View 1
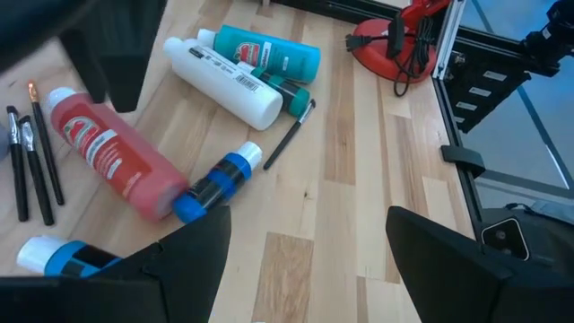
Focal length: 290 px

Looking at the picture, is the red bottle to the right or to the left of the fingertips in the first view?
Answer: Left.
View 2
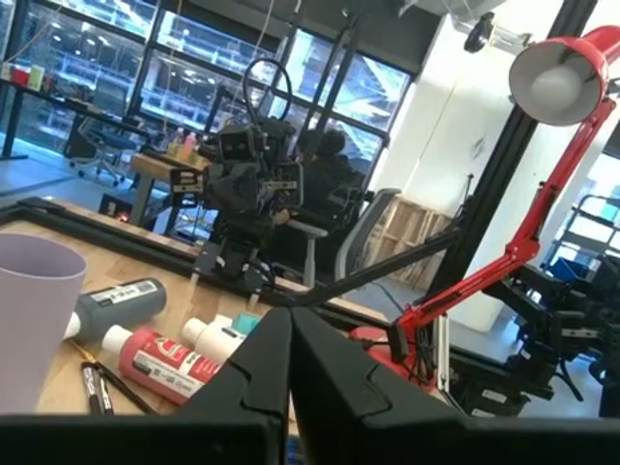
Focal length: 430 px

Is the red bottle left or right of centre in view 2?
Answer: Left.
